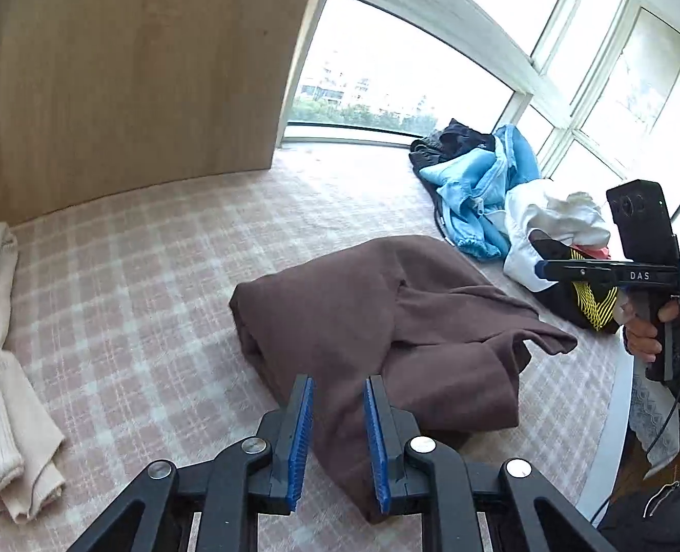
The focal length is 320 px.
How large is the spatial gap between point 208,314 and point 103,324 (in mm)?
100

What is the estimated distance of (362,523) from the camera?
174 mm

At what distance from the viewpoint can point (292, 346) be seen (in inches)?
8.40

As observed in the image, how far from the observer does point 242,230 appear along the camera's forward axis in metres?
0.348

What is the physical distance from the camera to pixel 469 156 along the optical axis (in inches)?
21.70

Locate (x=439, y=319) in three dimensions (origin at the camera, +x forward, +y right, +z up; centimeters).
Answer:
(25.6, 8.4, -3.6)

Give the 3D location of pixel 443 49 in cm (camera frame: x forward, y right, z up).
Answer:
(60.2, 25.1, 56.7)

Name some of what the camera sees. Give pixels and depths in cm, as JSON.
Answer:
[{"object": "brown fleece garment", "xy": [387, 323], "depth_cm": 24.0}, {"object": "pink-checked bed cover", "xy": [141, 313], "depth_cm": 23.6}]

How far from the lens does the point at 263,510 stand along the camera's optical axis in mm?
59

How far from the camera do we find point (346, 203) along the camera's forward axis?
455mm

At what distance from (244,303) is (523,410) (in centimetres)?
31.3

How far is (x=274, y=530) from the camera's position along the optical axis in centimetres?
15.5

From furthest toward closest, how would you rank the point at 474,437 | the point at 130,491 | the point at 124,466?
the point at 474,437 > the point at 124,466 > the point at 130,491

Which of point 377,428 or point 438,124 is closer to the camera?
point 377,428

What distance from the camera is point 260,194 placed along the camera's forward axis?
16.07 inches

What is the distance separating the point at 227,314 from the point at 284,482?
222mm

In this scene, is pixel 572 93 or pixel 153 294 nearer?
pixel 153 294

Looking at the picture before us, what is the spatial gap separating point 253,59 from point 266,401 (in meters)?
0.388
